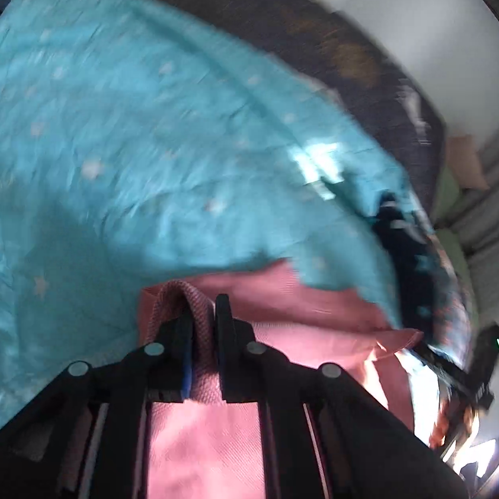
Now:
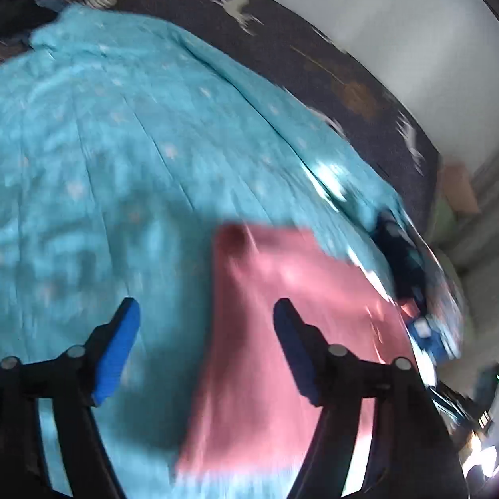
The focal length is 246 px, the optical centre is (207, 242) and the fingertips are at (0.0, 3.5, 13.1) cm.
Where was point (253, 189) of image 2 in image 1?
[206, 206]
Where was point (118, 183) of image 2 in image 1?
[25, 230]
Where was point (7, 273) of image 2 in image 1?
out of view
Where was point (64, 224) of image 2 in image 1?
out of view
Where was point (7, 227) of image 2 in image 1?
out of view
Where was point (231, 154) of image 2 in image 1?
[185, 151]
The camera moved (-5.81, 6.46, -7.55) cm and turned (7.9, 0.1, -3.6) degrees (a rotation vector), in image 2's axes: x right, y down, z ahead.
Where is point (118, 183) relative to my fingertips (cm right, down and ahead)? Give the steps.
Match in image 1: (25, 230)
Lens distortion: too large to triangulate
Estimated depth ≈ 24.4 cm
Right of the camera ≈ -9.4 cm
Down from the camera ≈ -6.3 cm
Offset = (right, down, depth) − fingertips = (-9.4, -6.3, 24.4) − (0.0, 3.5, 13.1) = (-9.4, -9.8, 11.3) cm
If I closed now, would that point be between the fingertips? no
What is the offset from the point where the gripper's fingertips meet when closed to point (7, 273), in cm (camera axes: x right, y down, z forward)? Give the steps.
Match in image 1: out of view, so can't triangulate
Estimated depth ≈ 15.8 cm
Right of the camera ≈ -17.2 cm
Down from the camera ≈ 2.7 cm
Offset = (right, down, depth) − fingertips = (-17.2, 2.7, 15.8) − (0.0, 3.5, 13.1) = (-17.2, -0.8, 2.7) cm
If I closed now, would that point be between the fingertips? no
